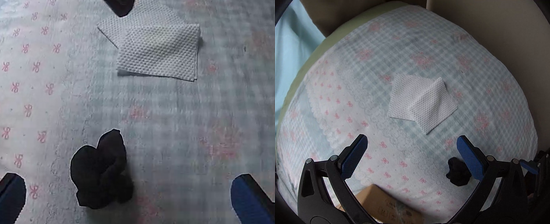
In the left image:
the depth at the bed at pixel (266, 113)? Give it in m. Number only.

0.262

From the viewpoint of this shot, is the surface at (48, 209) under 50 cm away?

Yes.

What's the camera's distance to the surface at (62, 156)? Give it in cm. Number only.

24.7

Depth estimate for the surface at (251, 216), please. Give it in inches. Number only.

3.5

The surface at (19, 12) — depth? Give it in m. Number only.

0.339

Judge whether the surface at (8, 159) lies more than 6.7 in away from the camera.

Yes.

